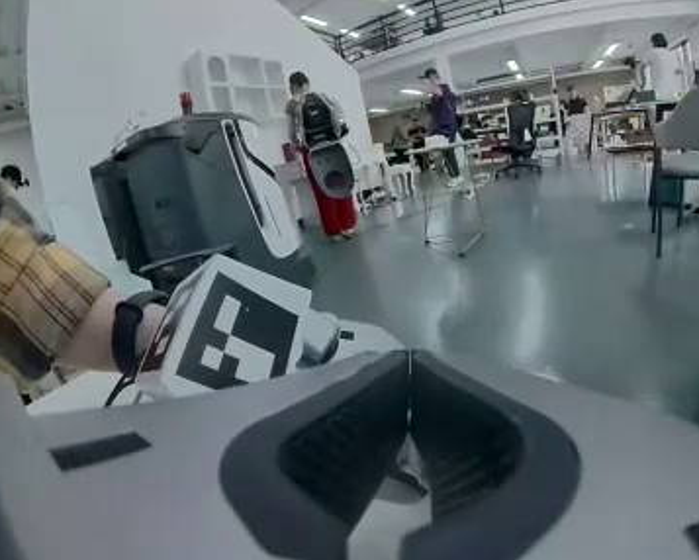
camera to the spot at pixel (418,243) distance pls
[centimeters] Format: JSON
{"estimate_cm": 207.1}

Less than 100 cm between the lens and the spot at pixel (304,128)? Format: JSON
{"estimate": false}

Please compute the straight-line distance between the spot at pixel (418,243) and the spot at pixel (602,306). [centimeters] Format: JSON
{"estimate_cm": 132.0}

